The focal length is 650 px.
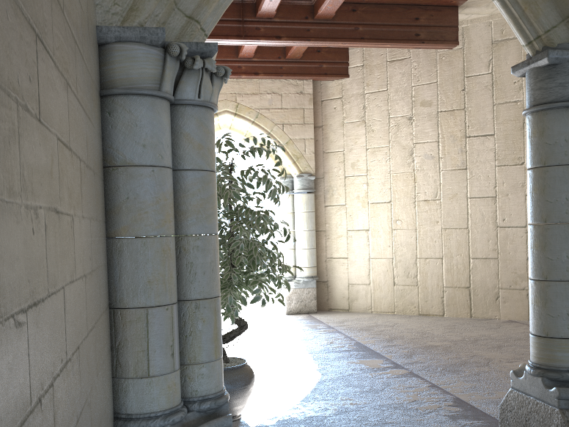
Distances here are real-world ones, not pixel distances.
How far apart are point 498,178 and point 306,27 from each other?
265cm

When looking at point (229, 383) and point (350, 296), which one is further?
point (350, 296)

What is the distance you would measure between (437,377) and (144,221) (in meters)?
3.03

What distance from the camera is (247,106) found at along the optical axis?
812cm

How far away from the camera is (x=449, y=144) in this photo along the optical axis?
7.50 metres

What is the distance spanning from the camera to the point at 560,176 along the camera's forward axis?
262 cm

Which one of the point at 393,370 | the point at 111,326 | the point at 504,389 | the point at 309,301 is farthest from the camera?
the point at 309,301

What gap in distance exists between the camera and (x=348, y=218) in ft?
27.0

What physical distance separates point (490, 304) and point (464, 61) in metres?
2.73

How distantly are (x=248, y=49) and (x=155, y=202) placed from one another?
5764 millimetres

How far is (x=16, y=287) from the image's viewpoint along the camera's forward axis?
2.61 feet

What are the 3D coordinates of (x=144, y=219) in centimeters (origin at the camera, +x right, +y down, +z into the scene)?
(-46, 2, 213)

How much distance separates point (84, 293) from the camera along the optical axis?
1.49m

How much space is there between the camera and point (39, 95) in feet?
3.35

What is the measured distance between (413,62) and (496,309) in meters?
3.01

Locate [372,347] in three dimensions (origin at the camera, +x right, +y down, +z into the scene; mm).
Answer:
(785, 1188, 5708)

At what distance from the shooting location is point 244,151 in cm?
362

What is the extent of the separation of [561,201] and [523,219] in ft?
15.3

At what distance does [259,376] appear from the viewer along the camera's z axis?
15.4 feet

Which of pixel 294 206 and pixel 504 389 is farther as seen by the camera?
pixel 294 206

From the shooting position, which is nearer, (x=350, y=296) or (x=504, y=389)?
(x=504, y=389)

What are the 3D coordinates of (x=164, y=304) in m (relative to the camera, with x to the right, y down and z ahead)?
(-0.40, 0.31, 2.16)

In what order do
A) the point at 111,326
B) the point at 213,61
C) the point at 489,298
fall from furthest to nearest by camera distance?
the point at 489,298, the point at 213,61, the point at 111,326
